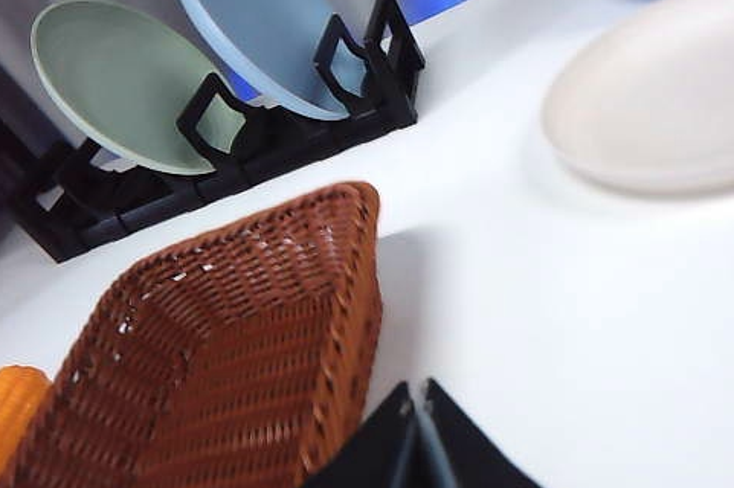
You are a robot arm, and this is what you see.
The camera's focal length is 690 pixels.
Move the end effector until it points at the white plate at pixel [727, 77] — how far in each direction, sideways and vertical? Tell me briefly.
Answer:
Correction is 190 mm right and 28 mm up.
What's the distance to the white plate at pixel [727, 77] from the camera position? Tell me briefly.
Answer:
About 423 mm.
